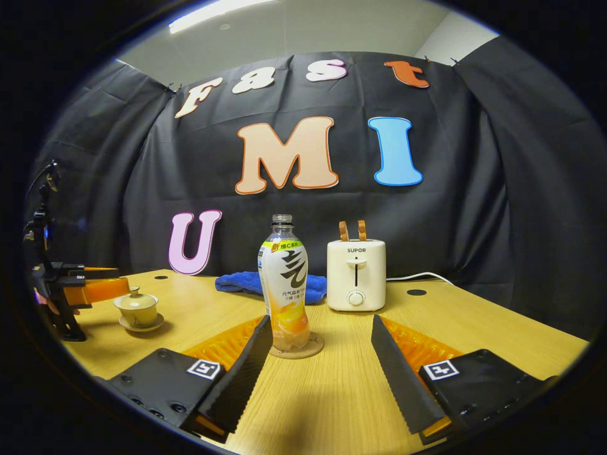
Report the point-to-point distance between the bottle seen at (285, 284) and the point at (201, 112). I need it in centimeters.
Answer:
117.0
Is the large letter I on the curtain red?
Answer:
No, it's blue.
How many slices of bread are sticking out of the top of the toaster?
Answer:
Two slices are sticking out.
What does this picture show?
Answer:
A fisheye view over a gripper's two black-and-orange fingers shows a wooden table with a drink bottle, a toaster, a small lidded cup and a blue cloth, in front of a black curtain with colorful letters.
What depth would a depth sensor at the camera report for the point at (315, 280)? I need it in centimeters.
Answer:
56.3
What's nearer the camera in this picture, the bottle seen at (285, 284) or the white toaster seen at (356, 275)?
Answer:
bottle
